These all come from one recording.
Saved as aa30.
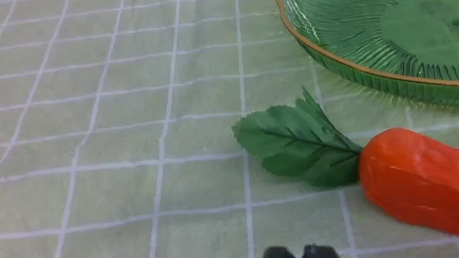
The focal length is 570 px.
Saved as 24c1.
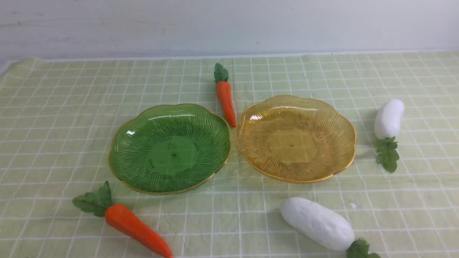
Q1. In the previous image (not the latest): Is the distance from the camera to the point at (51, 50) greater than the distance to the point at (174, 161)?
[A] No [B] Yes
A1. [B] Yes

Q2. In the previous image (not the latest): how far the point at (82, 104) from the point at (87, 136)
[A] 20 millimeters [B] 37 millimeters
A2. [B] 37 millimeters

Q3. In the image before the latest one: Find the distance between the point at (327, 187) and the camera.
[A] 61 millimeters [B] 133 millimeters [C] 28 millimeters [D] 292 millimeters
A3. [D] 292 millimeters

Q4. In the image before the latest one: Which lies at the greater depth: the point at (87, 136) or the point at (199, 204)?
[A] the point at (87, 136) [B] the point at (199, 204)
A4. [A] the point at (87, 136)

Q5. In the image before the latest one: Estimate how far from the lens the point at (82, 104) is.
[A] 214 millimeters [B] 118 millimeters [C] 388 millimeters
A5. [C] 388 millimeters

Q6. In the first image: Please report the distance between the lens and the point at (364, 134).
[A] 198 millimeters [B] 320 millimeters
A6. [B] 320 millimeters

